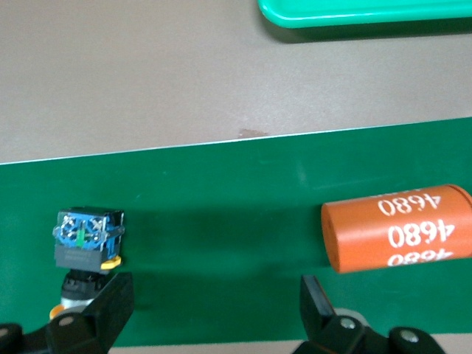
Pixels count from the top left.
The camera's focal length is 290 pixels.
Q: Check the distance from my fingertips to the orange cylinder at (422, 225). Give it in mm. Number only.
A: 118
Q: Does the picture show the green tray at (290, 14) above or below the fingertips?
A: Above
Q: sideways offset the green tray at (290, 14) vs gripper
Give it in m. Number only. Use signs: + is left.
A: -0.057
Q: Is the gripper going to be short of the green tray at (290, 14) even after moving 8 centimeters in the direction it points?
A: Yes
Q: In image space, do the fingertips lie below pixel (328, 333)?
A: No
